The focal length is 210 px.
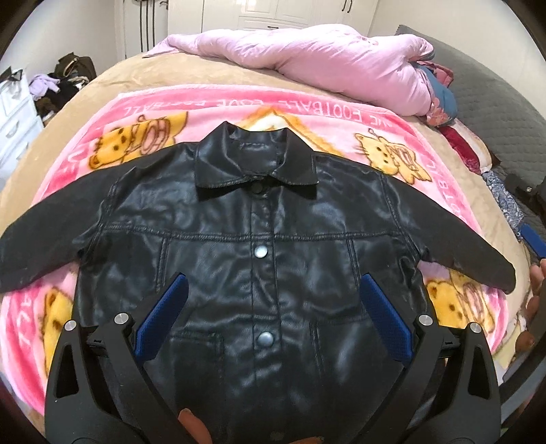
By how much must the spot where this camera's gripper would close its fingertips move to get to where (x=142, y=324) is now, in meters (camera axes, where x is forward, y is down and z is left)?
(-0.067, 0.008, 0.052)

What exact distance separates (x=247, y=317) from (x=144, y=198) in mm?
206

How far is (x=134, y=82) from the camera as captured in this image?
1.874 ft

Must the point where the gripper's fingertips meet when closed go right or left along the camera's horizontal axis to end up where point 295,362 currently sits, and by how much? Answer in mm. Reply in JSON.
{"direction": "right", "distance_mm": 22}

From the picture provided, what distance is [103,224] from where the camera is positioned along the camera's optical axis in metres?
0.21

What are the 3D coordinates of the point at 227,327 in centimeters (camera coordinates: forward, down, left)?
(18.8, 11.1, 4.6)

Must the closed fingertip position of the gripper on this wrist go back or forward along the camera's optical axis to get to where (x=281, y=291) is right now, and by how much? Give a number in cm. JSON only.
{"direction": "forward", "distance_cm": 9.4}

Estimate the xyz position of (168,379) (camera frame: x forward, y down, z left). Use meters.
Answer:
(0.139, 0.156, 0.101)

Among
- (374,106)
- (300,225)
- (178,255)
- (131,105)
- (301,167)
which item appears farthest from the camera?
(374,106)

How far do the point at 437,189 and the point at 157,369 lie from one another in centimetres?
63.5

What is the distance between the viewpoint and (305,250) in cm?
26.3

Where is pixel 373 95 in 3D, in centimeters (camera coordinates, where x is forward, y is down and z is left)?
(62.8, -45.9, -37.9)

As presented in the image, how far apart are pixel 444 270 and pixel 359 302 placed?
0.686ft

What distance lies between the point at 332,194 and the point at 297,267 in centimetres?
13.6

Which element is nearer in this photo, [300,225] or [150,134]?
[300,225]

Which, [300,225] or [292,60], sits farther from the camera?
[292,60]

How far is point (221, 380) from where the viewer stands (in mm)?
152

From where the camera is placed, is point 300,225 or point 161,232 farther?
point 300,225

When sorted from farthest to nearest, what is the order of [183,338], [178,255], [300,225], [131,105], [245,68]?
[245,68], [131,105], [300,225], [178,255], [183,338]

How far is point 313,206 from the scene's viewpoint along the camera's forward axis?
30.4cm

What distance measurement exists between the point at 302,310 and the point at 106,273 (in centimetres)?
23.7

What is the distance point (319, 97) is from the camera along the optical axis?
0.53 metres

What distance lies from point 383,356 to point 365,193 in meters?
0.25

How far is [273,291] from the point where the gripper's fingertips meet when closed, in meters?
0.10

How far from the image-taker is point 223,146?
1.028 ft

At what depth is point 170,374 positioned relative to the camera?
14.3 cm

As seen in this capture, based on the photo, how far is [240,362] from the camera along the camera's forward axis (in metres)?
0.17
